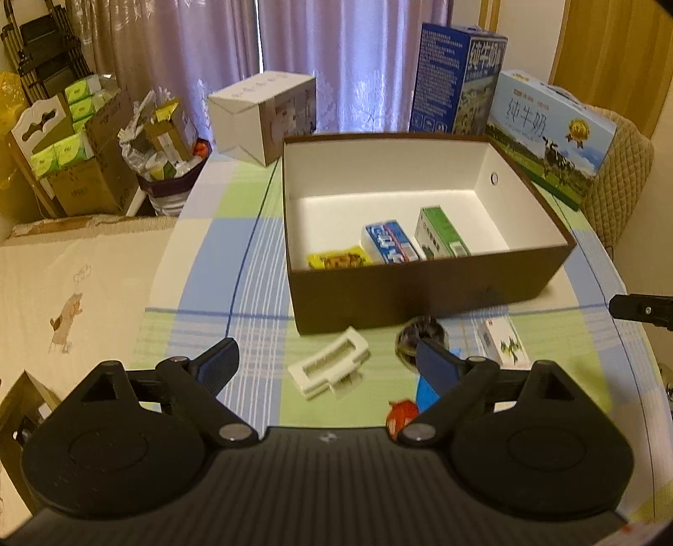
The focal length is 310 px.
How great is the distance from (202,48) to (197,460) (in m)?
1.63

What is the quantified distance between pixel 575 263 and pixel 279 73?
27.33 inches

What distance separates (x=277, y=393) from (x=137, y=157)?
0.98 metres

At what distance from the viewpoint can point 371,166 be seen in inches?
18.59

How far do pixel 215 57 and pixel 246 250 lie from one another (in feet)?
4.24

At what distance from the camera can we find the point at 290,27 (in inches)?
43.27

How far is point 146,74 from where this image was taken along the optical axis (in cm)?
117.6

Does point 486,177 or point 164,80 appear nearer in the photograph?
point 486,177

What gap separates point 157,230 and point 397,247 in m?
0.77

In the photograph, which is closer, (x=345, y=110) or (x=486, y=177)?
(x=486, y=177)

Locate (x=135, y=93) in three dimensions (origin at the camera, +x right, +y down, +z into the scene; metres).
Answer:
(-1.019, -0.920, 1.239)

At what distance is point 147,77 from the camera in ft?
3.90

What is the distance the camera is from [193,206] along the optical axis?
1.639 feet

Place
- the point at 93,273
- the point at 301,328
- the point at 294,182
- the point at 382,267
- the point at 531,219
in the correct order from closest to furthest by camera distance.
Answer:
1. the point at 382,267
2. the point at 301,328
3. the point at 531,219
4. the point at 294,182
5. the point at 93,273

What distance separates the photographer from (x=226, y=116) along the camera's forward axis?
519 millimetres

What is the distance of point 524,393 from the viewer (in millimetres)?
69

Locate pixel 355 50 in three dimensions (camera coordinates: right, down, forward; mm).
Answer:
(123, -993, 1183)

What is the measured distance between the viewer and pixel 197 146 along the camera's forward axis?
1.05 meters

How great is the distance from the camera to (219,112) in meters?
0.52

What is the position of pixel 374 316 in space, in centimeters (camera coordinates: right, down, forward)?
(5.1, 5.4, 34.4)

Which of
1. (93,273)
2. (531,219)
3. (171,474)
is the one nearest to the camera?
(171,474)

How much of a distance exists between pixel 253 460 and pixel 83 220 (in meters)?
1.25

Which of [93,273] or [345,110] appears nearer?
[93,273]
